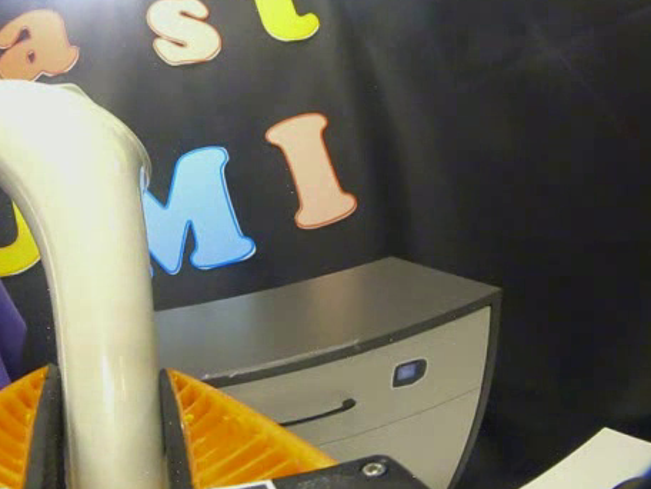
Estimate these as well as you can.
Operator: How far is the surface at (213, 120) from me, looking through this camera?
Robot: approx. 100.6 centimetres
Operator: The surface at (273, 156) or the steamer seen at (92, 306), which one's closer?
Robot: the steamer seen at (92, 306)
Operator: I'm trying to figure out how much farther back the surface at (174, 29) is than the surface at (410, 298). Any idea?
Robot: approx. 37.4 centimetres
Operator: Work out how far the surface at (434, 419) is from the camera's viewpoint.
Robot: approx. 54.0 centimetres
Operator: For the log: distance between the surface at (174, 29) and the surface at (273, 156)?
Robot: approx. 44.3 centimetres
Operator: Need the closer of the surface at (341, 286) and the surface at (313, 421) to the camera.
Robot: the surface at (313, 421)
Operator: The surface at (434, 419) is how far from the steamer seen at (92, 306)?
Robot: approx. 52.2 centimetres
